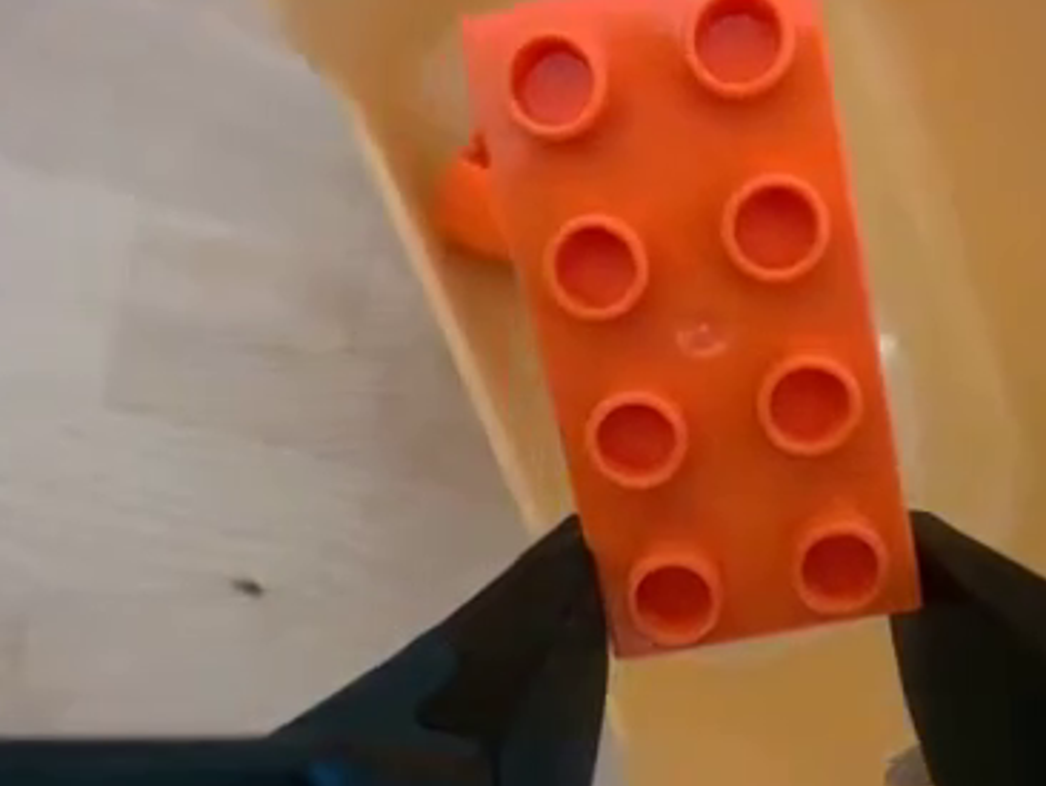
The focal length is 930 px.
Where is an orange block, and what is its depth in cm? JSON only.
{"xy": [698, 301], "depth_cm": 8.2}
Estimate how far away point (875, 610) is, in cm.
8.7
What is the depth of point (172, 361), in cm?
21.1
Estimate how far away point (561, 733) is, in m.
0.08
